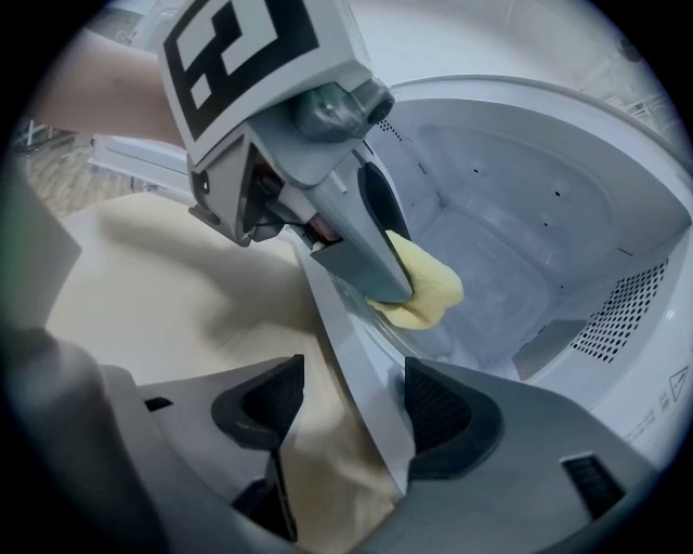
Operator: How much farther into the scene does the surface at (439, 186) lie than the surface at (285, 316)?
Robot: 4.7 inches
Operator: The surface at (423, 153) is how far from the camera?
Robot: 7.8 inches
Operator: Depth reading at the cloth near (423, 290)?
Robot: 4.8 inches
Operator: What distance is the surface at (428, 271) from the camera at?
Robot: 4.7 inches
